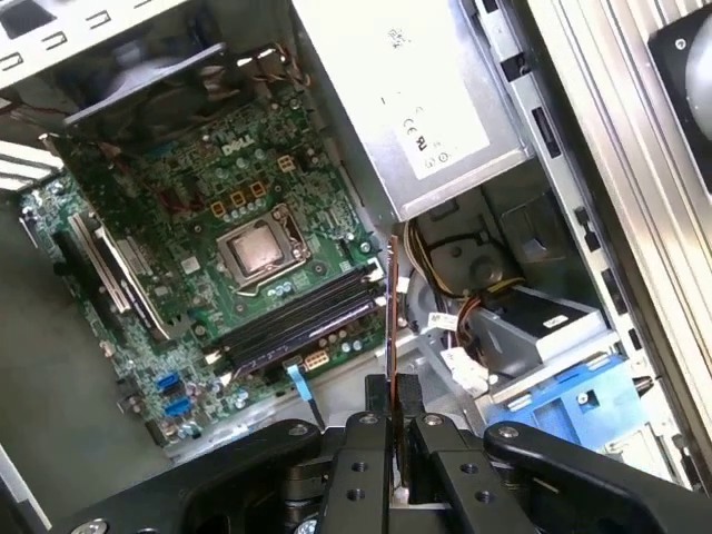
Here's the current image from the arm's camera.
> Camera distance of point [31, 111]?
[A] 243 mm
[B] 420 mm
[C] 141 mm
[A] 243 mm
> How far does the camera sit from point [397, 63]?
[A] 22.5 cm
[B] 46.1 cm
[A] 22.5 cm
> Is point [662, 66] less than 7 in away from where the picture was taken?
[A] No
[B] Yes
[A] No
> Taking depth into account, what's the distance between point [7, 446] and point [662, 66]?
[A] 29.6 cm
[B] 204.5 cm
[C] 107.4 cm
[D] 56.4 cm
[D] 56.4 cm
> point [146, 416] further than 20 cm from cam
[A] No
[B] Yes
[B] Yes
